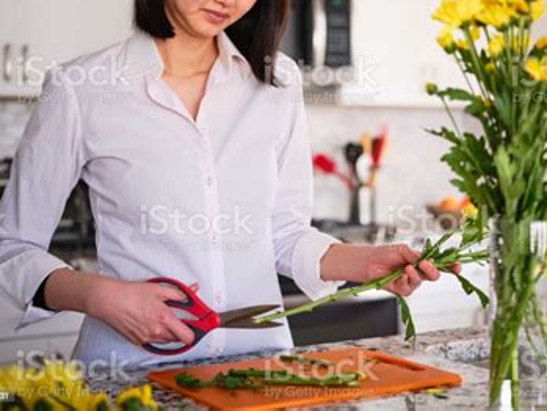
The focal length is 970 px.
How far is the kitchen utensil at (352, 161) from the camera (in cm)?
430.1
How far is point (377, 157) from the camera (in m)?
4.33
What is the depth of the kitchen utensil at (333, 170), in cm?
425.4
